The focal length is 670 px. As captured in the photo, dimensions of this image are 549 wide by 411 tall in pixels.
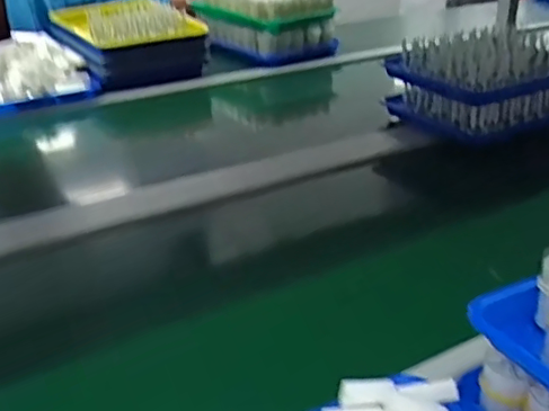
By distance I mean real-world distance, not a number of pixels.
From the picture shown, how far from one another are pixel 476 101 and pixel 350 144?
0.995 ft

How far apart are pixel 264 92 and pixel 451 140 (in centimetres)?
52.6

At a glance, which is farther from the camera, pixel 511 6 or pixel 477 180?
pixel 511 6

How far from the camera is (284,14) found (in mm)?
1406

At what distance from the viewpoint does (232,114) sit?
1.531m

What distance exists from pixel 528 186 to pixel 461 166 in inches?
4.45

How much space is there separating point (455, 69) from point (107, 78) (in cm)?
65.2

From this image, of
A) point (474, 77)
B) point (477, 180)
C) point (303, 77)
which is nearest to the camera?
point (474, 77)

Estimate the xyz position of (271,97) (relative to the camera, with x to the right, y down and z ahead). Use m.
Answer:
(-0.007, -0.241, 1.483)

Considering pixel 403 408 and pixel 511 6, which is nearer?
pixel 403 408

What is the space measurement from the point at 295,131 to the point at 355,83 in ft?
0.580

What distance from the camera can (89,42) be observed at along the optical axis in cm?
131.1

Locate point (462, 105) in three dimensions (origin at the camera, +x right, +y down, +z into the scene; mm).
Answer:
(293, -156, 1034)

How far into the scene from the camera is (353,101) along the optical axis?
1.592 m

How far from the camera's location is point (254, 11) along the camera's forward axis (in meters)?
1.424

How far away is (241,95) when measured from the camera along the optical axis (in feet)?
4.900

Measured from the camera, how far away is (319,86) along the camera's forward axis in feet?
5.096

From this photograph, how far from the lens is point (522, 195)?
44.04 inches

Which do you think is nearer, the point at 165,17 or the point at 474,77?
the point at 474,77

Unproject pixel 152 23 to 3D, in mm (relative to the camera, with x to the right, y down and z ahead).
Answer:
(-235, -354, 1296)

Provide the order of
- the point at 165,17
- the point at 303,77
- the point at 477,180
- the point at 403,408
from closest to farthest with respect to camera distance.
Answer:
1. the point at 403,408
2. the point at 477,180
3. the point at 165,17
4. the point at 303,77

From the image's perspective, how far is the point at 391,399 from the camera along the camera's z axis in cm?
51.9

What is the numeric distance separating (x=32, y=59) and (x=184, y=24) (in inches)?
11.58
